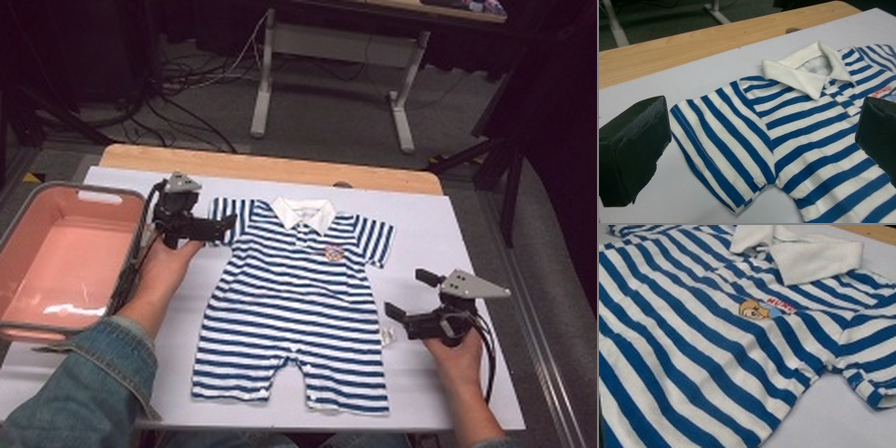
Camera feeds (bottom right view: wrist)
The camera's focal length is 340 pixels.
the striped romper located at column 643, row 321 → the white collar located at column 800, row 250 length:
5.8 inches.
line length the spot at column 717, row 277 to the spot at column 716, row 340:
3.5 inches.
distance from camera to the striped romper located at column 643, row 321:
9.8 inches.
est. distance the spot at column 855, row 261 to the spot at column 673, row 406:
8.4 inches.
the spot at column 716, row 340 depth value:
9.0 inches.
